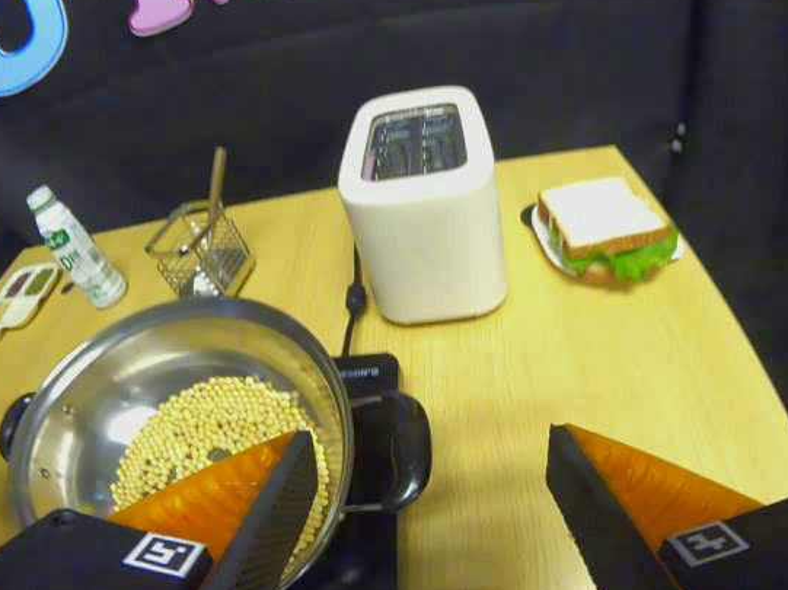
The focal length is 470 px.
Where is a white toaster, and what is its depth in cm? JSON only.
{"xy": [423, 203], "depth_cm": 33.8}
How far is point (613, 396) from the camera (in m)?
0.328
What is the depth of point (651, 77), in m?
0.765
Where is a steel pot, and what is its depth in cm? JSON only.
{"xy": [131, 399], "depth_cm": 30.5}
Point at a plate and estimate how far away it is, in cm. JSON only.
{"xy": [545, 241], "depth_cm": 47.3}
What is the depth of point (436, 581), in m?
0.232
